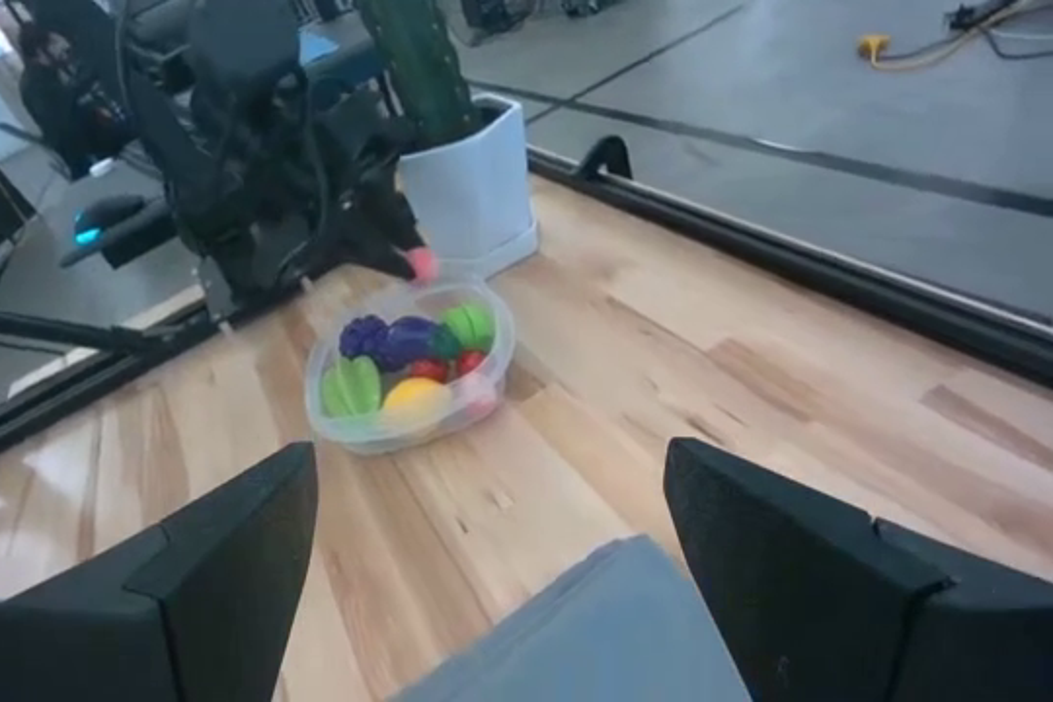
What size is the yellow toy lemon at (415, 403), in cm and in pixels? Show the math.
Physical size ≈ 4.3 cm
Opposite edges: (403, 429), (428, 379)
Apparent size = √((428 − 403)² + (429 − 379)²) = 56 px
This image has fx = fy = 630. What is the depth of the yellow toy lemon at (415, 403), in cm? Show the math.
Depth = focal length × physical size / apparent size = 630 × 4.3 / 56 = 48.4 cm
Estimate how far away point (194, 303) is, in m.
0.808
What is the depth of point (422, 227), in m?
0.624
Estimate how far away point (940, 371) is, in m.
0.374
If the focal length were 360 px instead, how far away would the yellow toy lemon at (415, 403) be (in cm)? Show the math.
Depth = focal length × physical size / apparent size = 360 × 4.3 / 56 = 27.6 cm
